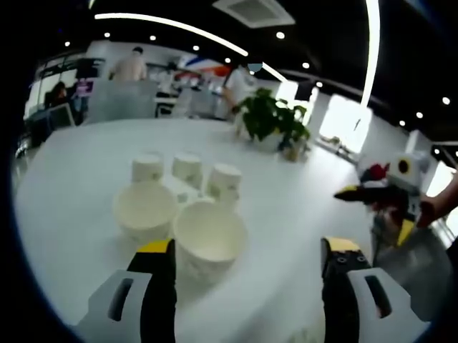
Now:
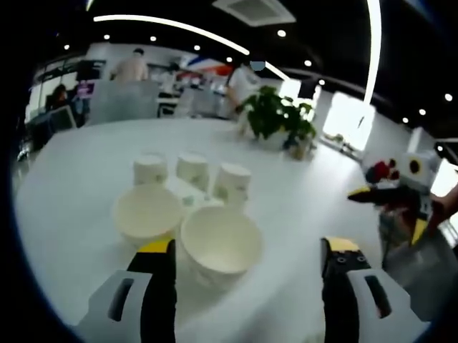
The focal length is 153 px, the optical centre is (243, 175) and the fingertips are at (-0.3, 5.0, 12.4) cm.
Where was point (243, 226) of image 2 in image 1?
[230, 221]
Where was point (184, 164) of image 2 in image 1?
[179, 164]
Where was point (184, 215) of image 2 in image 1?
[177, 210]
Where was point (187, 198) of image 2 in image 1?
[181, 195]
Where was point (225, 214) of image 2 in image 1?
[214, 209]
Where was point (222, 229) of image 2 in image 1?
[212, 223]
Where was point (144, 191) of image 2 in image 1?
[141, 188]
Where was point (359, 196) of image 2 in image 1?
[345, 195]
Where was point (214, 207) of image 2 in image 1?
[205, 203]
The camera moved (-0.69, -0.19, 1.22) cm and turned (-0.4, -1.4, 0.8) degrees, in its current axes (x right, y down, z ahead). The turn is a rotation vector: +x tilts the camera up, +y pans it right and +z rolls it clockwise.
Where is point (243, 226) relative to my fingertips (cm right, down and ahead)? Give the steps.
In image 1: (230, 221)
Lens distortion: small
Corrected for the turn = (230, 221) rotated by (0.4, 1.4, -0.8) degrees = (234, 220)
Parallax in x = 234 - 243 = -9 px, too small to triangulate
Estimated depth ≈ 13.9 cm
Right of the camera ≈ 0.0 cm
Down from the camera ≈ 4.8 cm
From the fingertips = (right, down, depth) - fingertips = (0.0, 4.8, 13.9) - (-0.3, 5.0, 12.4) = (0.3, -0.2, 1.5) cm
Between the fingers? maybe
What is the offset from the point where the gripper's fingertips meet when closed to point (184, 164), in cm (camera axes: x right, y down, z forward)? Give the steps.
In image 1: (179, 164)
Lens distortion: small
Corrected for the turn = (179, 164) rotated by (0.4, 1.4, -0.8) degrees = (183, 164)
Parallax in x = 183 - 184 = -1 px, too small to triangulate
Estimated depth ≈ 22.0 cm
Right of the camera ≈ -9.0 cm
Down from the camera ≈ -1.7 cm
From the fingertips = (right, down, depth) - fingertips = (-9.0, -1.7, 22.0) - (-0.3, 5.0, 12.4) = (-8.7, -6.7, 9.6) cm
Between the fingers? no
